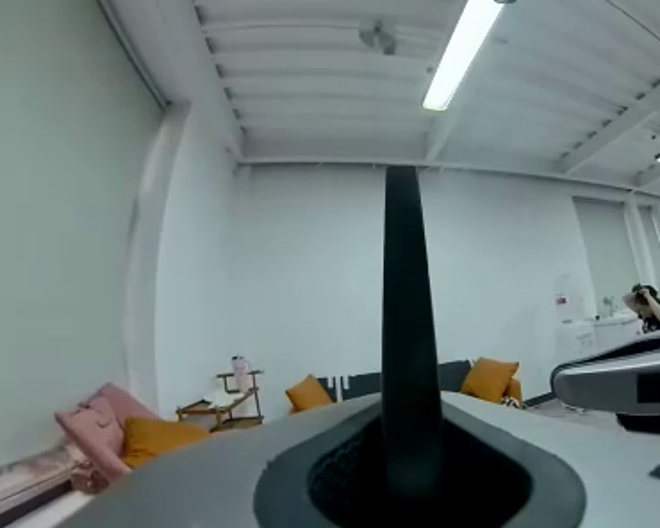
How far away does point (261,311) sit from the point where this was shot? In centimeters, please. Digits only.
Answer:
241.6
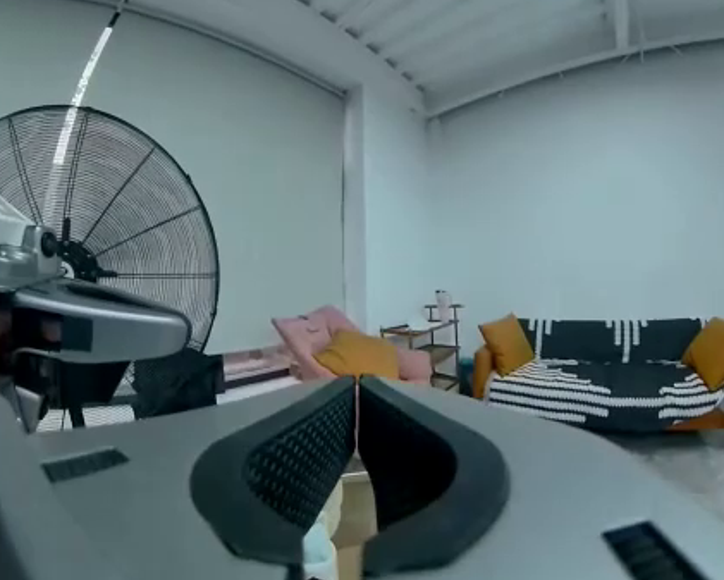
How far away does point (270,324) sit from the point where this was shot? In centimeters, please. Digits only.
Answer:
148.6
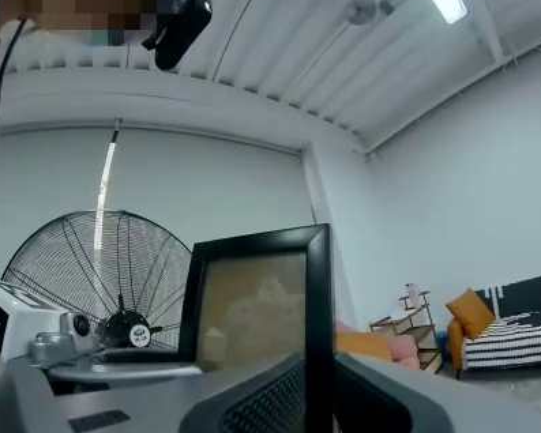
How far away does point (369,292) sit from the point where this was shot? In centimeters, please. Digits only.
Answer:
160.5
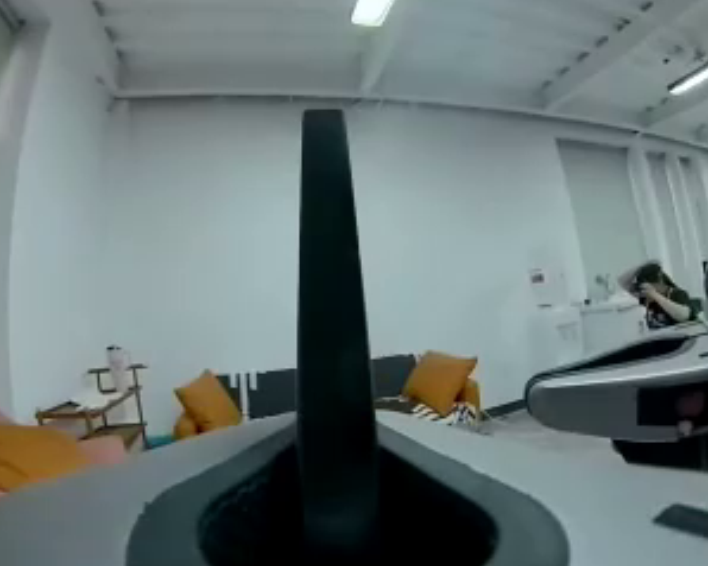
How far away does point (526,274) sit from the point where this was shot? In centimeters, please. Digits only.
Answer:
294.0
